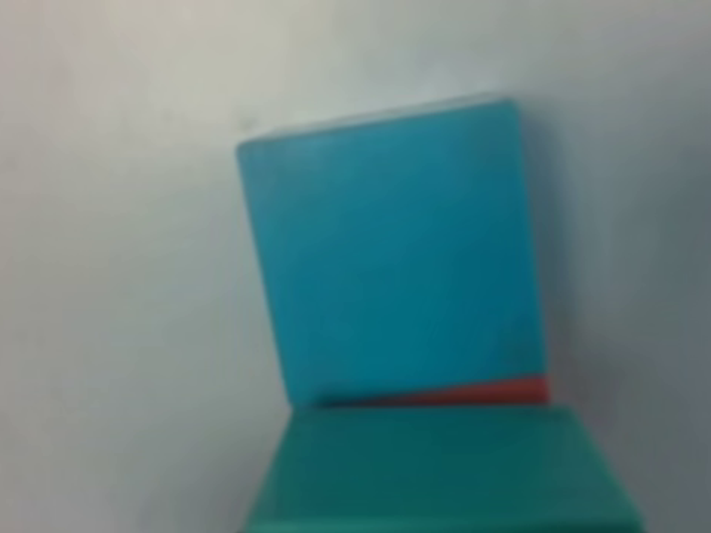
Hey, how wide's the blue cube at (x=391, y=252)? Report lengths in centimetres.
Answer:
4.3 centimetres
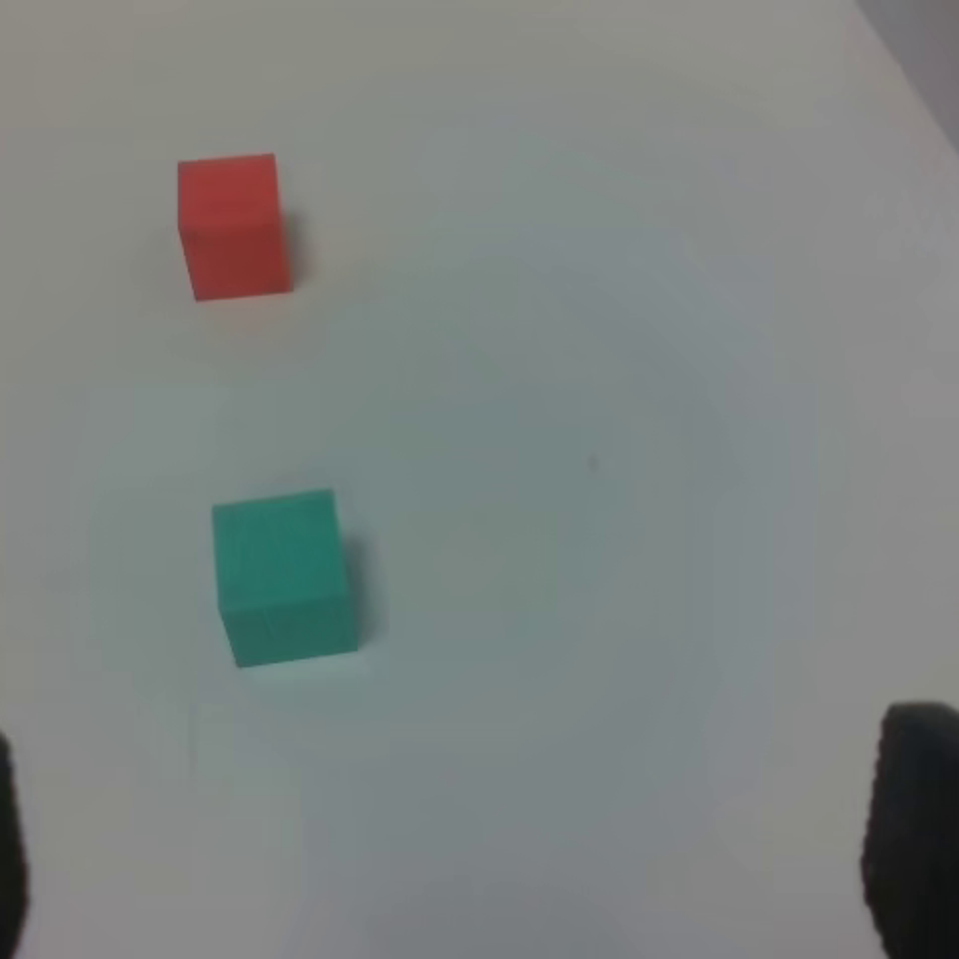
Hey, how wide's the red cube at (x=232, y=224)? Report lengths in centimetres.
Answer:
4.0 centimetres
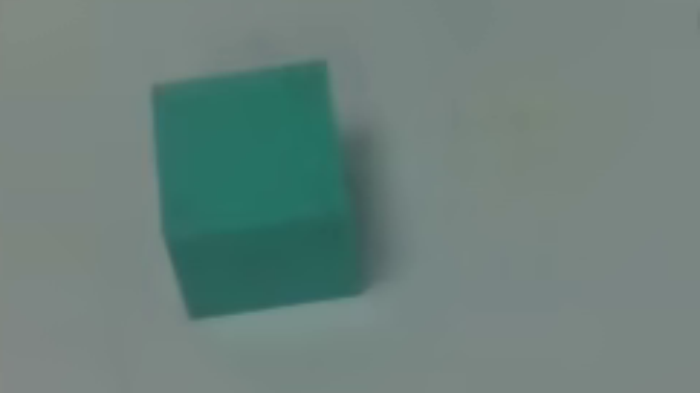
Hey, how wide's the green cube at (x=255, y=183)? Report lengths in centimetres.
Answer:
4.2 centimetres
